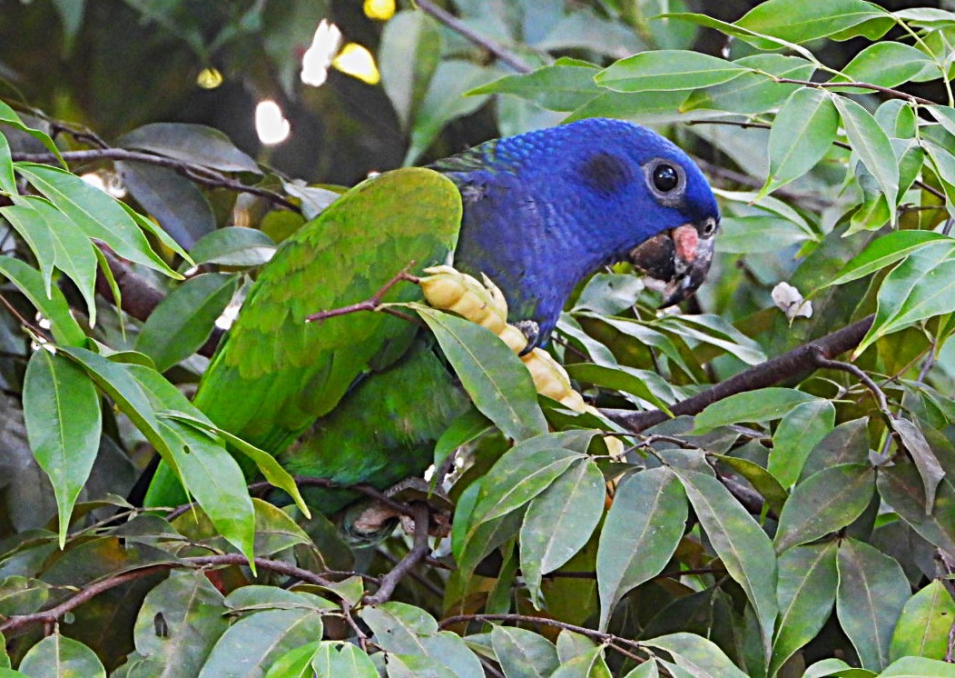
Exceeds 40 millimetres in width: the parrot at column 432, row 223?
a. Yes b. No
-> a
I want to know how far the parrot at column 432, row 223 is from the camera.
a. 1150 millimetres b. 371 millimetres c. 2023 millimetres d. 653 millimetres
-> d
